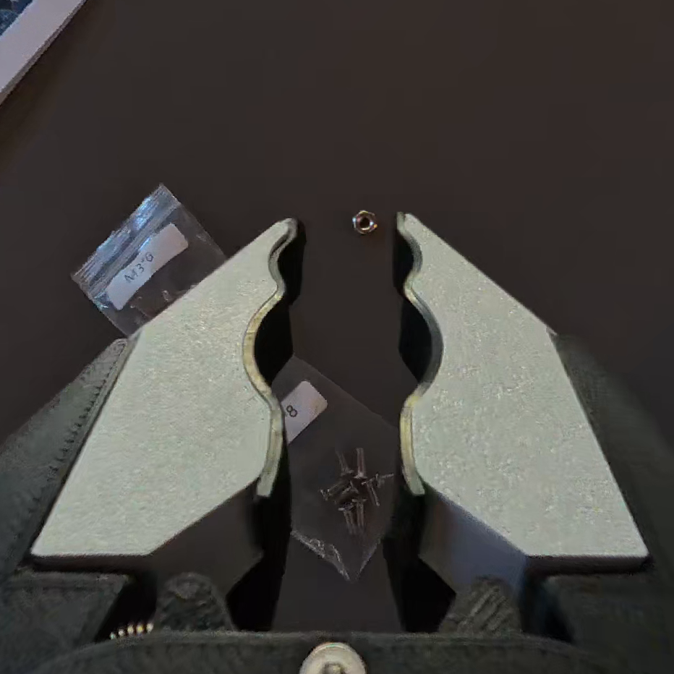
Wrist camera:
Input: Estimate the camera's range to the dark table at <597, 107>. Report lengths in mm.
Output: Approx. 171 mm.
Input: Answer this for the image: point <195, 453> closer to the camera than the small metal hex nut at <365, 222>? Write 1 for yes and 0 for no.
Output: 1
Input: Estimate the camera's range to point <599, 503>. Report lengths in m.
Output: Approx. 0.070 m.
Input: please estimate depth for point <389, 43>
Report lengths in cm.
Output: Approx. 18.2 cm.
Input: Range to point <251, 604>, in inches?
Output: Approx. 6.6 in.
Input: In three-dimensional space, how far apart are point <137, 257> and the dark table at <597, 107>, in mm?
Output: Approx. 150 mm.
